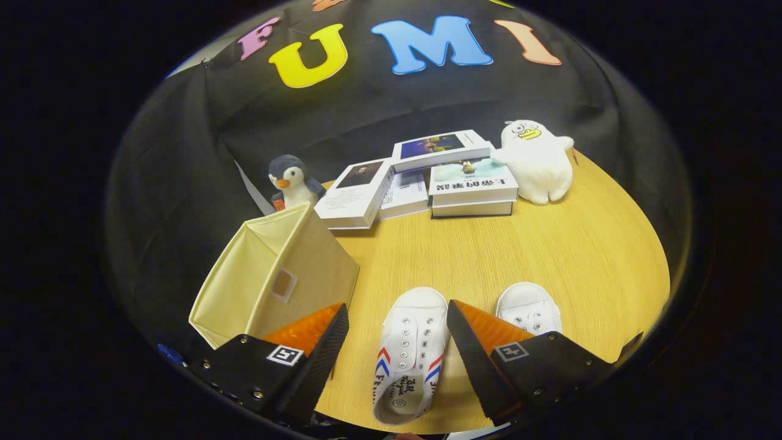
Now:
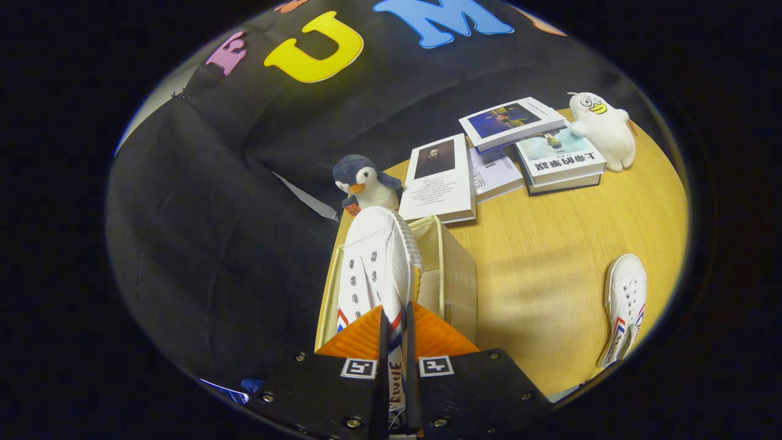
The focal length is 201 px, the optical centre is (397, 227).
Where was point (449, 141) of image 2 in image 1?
[379, 162]
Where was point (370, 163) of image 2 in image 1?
[301, 165]
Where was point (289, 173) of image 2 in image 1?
[246, 164]
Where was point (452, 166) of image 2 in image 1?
[368, 181]
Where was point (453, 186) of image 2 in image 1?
[359, 197]
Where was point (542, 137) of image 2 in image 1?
[460, 164]
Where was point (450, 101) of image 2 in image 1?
[399, 129]
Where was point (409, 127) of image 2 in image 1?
[356, 146]
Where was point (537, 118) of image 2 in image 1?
[461, 146]
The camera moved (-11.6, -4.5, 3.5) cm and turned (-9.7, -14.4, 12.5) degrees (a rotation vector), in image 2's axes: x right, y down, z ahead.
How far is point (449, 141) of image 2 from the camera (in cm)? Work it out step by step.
In image 1: (379, 162)
Lens distortion: too large to triangulate
Depth by eye ≈ 50.4 cm
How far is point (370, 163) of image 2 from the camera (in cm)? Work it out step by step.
In image 1: (301, 165)
Lens distortion: too large to triangulate
Depth by eye ≈ 44.8 cm
